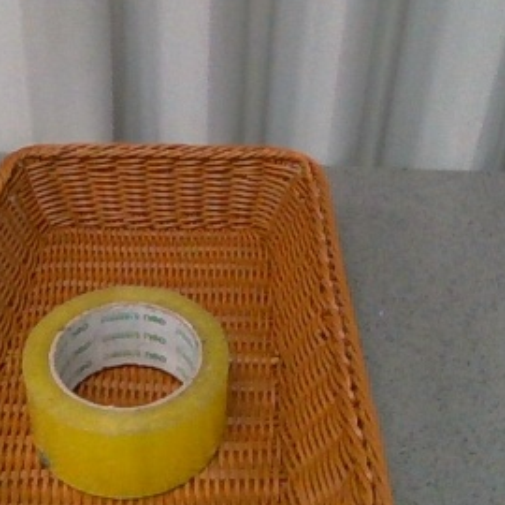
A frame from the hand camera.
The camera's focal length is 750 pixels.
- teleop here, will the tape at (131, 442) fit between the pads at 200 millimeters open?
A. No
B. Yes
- B. Yes
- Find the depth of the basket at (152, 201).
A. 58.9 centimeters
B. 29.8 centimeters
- A. 58.9 centimeters
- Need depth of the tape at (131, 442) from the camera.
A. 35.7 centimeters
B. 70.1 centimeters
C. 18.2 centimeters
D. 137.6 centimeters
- A. 35.7 centimeters
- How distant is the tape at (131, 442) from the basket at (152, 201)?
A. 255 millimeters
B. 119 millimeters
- A. 255 millimeters
